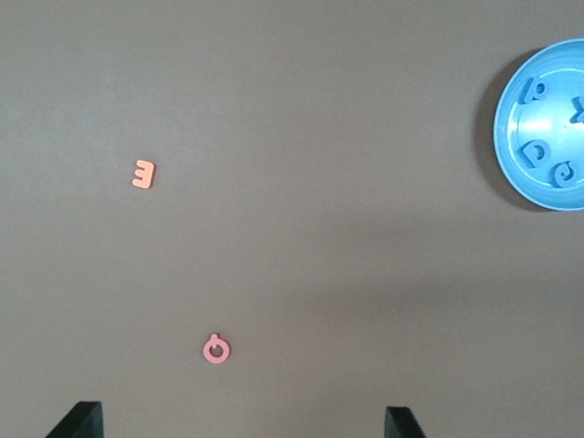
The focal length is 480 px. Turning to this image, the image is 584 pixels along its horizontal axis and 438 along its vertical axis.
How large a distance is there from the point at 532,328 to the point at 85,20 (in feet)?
2.214

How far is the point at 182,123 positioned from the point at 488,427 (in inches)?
22.25

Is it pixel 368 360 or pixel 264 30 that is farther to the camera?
pixel 368 360

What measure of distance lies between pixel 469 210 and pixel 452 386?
234mm

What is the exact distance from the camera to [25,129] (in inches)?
22.31

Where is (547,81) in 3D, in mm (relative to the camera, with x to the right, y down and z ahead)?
(306, -165, 594)

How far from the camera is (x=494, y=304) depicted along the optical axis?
624 mm

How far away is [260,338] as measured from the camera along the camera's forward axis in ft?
1.996

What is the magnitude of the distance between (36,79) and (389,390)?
585 mm

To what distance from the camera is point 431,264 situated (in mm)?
614

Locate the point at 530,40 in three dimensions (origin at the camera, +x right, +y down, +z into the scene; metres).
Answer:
(0.286, -0.214, 0.597)

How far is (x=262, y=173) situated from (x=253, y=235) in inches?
3.03

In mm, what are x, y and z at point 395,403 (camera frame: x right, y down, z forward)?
(137, 246, 628)

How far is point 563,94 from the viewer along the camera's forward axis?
59.8 cm

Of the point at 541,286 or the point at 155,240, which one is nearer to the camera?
the point at 155,240

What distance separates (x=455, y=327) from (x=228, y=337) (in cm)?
29.6

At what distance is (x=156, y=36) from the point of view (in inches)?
22.36

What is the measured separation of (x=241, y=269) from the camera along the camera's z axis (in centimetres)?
59.9

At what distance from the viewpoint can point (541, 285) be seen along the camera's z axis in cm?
62.6

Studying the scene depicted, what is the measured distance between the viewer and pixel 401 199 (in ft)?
1.982
